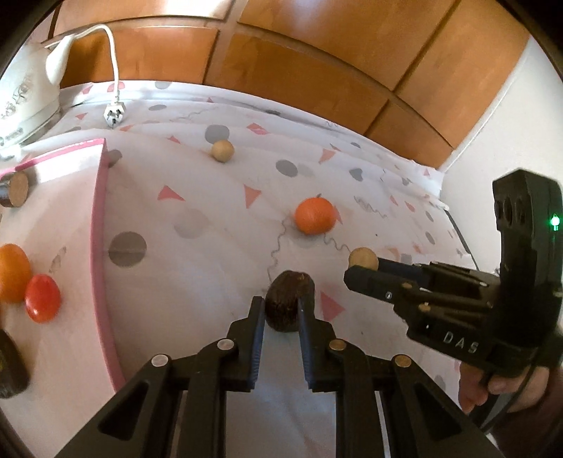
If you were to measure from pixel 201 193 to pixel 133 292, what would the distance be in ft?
0.357

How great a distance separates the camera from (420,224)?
0.365 m

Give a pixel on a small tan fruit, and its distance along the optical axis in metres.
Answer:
[361, 258], 0.154 metres

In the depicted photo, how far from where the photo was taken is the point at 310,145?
0.289m

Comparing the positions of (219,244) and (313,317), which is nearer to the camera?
(313,317)

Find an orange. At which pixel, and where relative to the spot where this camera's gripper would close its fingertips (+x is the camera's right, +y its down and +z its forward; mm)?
[314, 216], offset (33, -62, 67)

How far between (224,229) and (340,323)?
0.124 meters

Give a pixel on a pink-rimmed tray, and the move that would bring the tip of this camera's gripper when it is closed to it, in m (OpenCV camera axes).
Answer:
(98, 226), offset (-0.126, -0.048, -0.019)

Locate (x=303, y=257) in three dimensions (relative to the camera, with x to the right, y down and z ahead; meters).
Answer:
(0.022, 0.011, 0.194)

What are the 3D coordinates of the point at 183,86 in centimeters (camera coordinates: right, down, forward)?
(-16.3, -26.8, 26.5)

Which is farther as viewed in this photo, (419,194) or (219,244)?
(419,194)

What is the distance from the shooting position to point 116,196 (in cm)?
14.5

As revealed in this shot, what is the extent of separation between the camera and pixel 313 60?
0.294 meters

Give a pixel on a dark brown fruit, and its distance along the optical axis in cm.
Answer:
[289, 303], 12.2 cm

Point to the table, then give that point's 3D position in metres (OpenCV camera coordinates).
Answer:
(197, 226), at (-0.066, -0.015, 0.165)

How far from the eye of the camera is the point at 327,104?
383mm

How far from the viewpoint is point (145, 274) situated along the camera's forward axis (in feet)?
0.411

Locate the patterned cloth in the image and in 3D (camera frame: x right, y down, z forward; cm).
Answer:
[211, 247], at (-5.2, 0.1, 16.0)

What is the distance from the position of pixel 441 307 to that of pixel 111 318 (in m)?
0.193

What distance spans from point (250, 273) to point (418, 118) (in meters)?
0.596

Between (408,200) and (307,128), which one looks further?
(408,200)

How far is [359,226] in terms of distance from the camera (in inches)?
10.34

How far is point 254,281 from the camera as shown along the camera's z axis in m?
0.159
